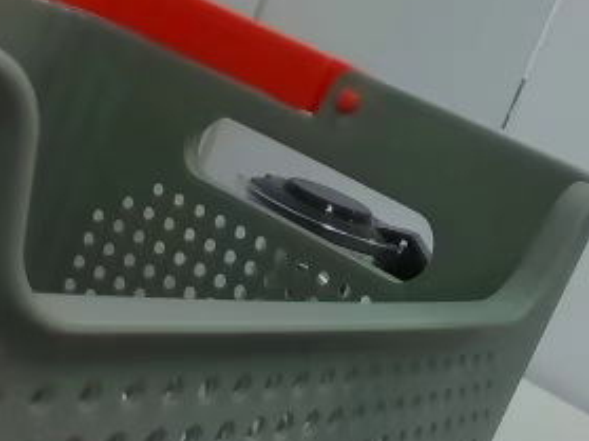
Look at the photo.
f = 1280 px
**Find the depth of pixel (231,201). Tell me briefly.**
Relative to the camera, pixel (231,201) sits at a depth of 493 mm.

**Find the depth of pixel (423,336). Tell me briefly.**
Relative to the camera, pixel (423,336) sits at a depth of 304 mm.

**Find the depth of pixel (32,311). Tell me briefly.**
Relative to the camera, pixel (32,311) sits at a depth of 184 mm.

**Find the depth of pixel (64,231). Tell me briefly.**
Relative to the camera, pixel (64,231) sits at a depth of 517 mm.

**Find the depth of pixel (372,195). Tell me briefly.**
Relative to the camera, pixel (372,195) sits at a depth of 876 mm.

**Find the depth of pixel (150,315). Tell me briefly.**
Relative to the camera, pixel (150,315) sits at a depth of 206 mm.

